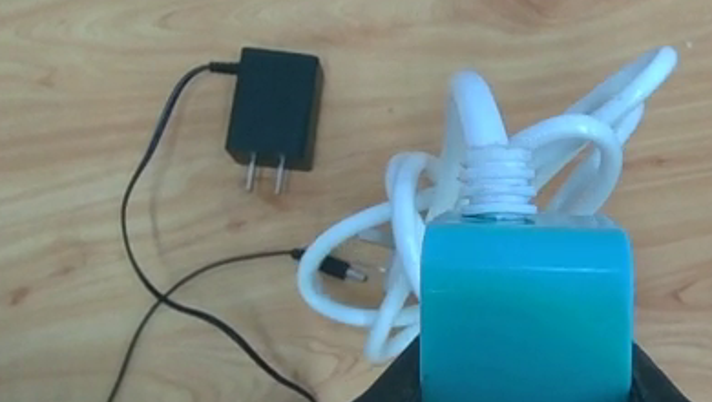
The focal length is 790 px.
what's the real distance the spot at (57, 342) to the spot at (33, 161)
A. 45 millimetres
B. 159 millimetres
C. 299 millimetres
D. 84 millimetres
D.
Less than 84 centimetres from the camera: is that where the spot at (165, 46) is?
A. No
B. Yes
B.
